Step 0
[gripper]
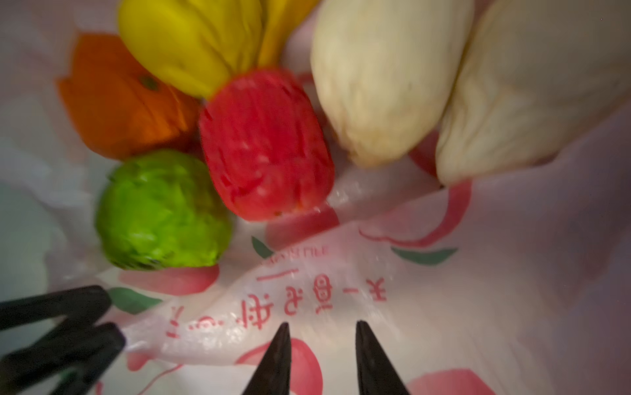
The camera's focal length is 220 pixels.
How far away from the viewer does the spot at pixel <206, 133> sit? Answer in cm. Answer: 11 cm
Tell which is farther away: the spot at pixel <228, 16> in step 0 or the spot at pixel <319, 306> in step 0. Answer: the spot at pixel <319, 306> in step 0
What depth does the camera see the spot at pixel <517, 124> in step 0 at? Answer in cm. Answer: 9 cm
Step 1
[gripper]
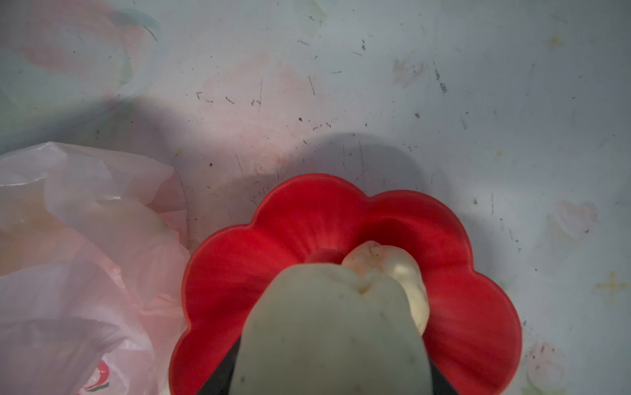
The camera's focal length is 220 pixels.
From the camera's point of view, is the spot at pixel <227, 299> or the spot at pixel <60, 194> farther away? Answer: the spot at pixel <227, 299>
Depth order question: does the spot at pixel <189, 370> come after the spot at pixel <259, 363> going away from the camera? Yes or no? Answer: yes
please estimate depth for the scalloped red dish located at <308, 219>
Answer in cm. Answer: 19 cm
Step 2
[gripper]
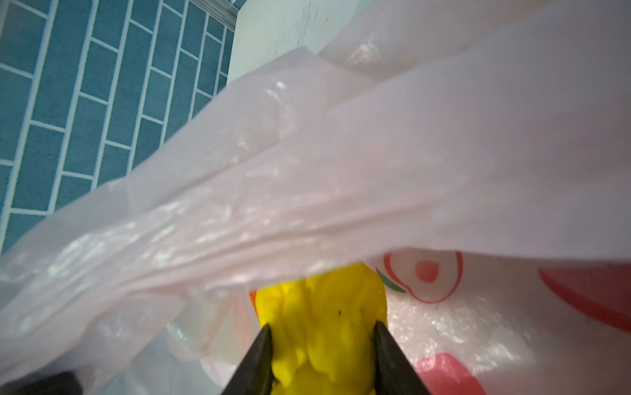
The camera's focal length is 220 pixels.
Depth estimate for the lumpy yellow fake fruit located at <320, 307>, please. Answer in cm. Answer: 8 cm
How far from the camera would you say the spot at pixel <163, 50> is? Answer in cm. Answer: 44 cm
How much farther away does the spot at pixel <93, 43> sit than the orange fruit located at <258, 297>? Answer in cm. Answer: 29 cm
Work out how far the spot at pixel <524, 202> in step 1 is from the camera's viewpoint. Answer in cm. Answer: 20 cm
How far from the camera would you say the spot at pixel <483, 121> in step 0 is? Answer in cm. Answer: 9 cm
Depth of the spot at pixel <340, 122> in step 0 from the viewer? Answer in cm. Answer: 10 cm
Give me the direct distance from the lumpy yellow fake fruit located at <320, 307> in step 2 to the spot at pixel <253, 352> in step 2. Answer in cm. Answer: 3 cm
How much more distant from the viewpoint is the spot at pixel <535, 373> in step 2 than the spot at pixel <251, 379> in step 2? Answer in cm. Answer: 4 cm
